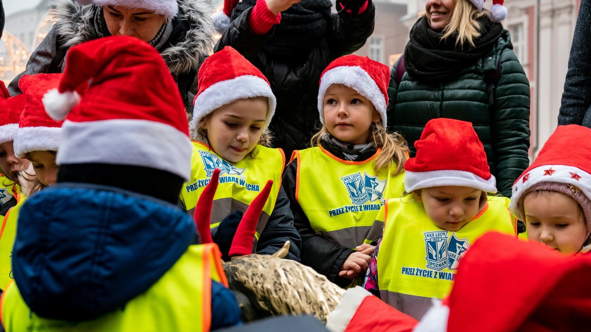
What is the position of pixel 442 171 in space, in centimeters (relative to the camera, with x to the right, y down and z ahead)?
(60, 2, 262)

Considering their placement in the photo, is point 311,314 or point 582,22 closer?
point 311,314

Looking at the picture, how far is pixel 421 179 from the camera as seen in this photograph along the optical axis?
105 inches

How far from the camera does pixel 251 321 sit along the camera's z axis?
1616mm

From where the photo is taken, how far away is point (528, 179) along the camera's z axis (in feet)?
8.21

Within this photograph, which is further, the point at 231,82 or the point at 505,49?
the point at 505,49

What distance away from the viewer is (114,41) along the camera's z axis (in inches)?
57.1

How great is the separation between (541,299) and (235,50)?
234 centimetres

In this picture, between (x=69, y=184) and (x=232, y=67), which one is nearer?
(x=69, y=184)

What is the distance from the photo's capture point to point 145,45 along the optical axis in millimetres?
1476

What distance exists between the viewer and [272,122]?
3.50 m

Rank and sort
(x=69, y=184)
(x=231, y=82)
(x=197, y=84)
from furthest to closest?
(x=197, y=84)
(x=231, y=82)
(x=69, y=184)

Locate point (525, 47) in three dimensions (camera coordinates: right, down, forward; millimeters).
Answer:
(4669, -2397, 12990)

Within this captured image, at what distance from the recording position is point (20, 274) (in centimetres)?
136

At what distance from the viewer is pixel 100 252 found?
129 cm

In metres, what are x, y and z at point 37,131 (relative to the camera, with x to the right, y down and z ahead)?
(-0.98, -0.13, 2.41)

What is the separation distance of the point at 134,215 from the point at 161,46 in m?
2.06

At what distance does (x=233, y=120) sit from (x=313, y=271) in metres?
1.34

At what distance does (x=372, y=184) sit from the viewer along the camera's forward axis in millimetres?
3076

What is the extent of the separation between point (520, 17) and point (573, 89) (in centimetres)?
1064

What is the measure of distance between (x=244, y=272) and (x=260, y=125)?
140 cm

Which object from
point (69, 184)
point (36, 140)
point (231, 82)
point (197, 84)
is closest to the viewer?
point (69, 184)

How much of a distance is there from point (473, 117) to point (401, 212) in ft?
2.84
